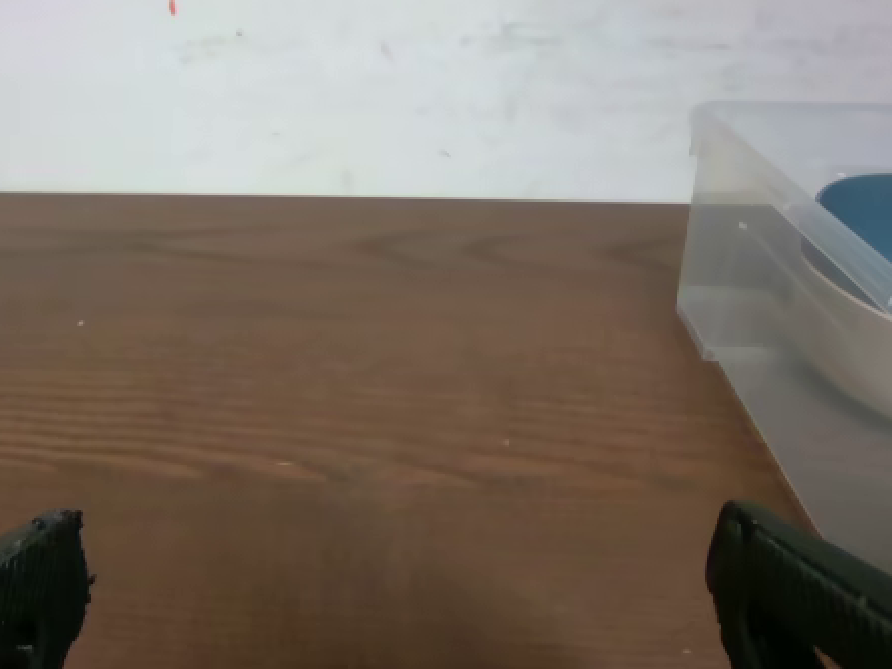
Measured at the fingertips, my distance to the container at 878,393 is 0.239 m.
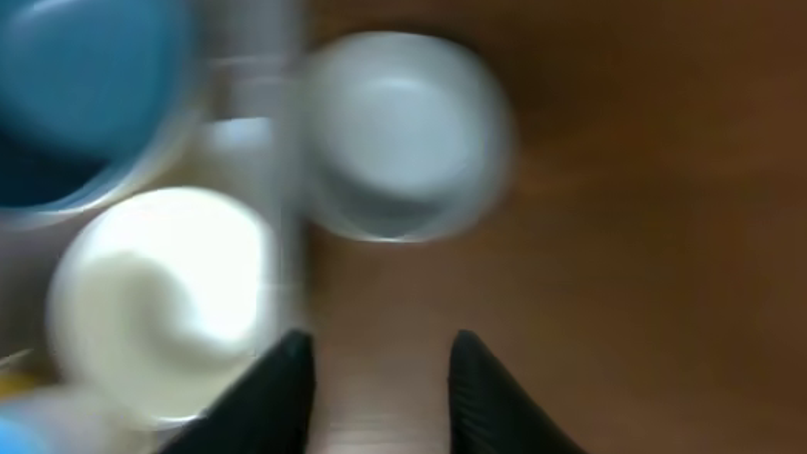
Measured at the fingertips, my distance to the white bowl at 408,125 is 0.246 m.
